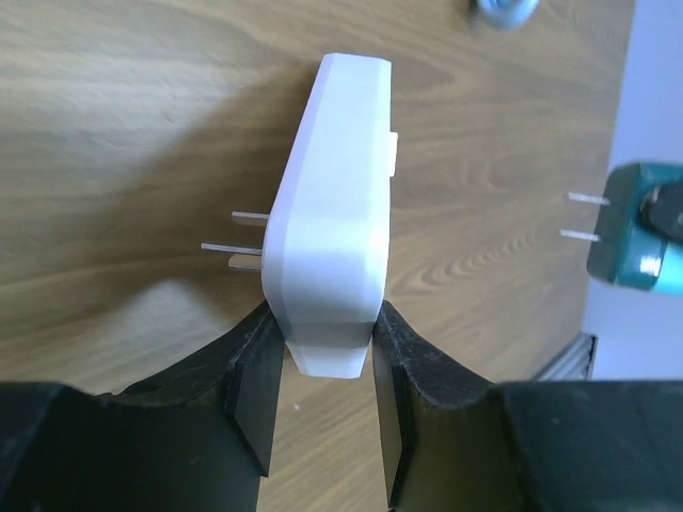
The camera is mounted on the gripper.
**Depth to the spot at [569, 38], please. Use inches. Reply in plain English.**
From the lens, the spot at [569, 38] is about 15.9 inches away.

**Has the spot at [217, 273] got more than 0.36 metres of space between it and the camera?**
no

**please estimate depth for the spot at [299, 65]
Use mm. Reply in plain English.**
Relative to the camera, the spot at [299, 65] sits at a depth of 188 millimetres.

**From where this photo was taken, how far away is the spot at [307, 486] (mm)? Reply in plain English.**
Along the camera's viewing axis, the spot at [307, 486] is 250 millimetres out.

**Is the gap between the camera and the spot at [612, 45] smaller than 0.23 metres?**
no

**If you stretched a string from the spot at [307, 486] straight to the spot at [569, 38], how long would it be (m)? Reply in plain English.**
Taking depth into account, the spot at [307, 486] and the spot at [569, 38] are 0.455 metres apart.

